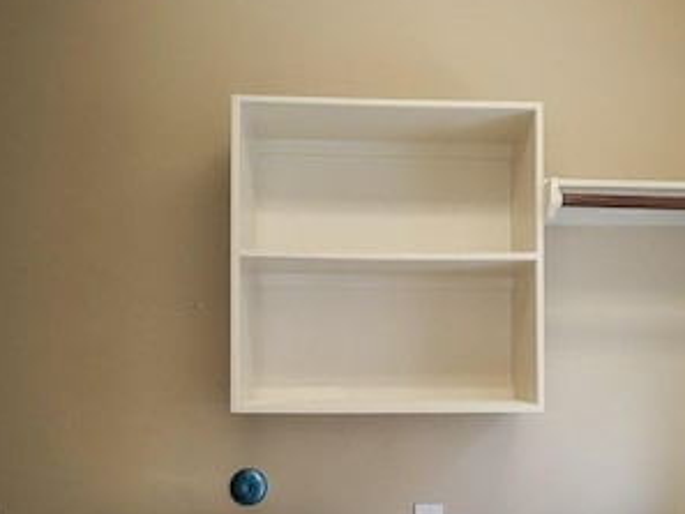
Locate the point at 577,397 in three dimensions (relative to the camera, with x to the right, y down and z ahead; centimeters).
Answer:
(62, 37, 183)

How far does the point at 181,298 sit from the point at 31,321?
37 cm

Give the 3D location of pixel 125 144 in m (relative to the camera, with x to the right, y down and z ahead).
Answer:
(-0.54, -0.28, 1.95)

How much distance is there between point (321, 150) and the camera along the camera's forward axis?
191 cm

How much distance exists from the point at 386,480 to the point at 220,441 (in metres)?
0.43

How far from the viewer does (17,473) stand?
1817 millimetres

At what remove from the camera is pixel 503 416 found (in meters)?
1.82

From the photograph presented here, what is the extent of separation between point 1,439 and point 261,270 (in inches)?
30.4

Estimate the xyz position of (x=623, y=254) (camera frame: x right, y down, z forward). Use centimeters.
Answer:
(75, 0, 189)

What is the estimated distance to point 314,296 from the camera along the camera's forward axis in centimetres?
187

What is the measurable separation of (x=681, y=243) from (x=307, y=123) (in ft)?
3.35

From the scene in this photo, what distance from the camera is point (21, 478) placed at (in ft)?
5.95

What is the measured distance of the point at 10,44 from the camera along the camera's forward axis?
199cm

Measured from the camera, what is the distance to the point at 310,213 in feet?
6.21

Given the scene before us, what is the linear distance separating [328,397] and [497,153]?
76cm

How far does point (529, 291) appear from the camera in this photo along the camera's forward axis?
66.1 inches

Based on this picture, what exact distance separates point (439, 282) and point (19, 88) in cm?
117

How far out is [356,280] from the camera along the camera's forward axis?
1.87m
